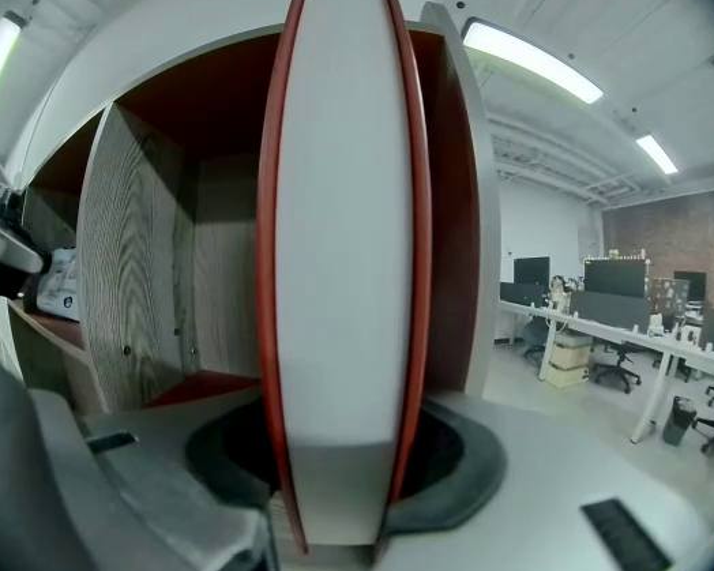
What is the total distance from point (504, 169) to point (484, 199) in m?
3.766

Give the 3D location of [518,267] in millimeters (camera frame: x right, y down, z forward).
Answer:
(2173, -217, 2405)

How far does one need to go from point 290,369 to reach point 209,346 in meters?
0.220

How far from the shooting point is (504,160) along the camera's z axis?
246.1cm

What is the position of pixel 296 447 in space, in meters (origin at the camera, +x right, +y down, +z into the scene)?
(-0.022, 0.063, 0.067)

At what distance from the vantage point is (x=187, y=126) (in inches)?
4.78

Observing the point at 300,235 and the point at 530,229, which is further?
the point at 530,229

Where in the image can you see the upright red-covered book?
(339,225)

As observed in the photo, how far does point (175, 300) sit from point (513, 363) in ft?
10.803

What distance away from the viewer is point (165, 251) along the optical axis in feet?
0.519

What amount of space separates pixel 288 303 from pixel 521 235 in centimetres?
396.7

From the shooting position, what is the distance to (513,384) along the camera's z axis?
6.103ft

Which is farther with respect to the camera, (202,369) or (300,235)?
(202,369)

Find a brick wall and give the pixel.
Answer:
(705,232)

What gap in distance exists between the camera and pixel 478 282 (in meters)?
0.085

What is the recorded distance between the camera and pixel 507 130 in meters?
1.730

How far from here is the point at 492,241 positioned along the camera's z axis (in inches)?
3.30

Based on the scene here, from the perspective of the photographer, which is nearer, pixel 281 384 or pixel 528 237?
pixel 281 384

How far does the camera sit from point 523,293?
7.183 feet
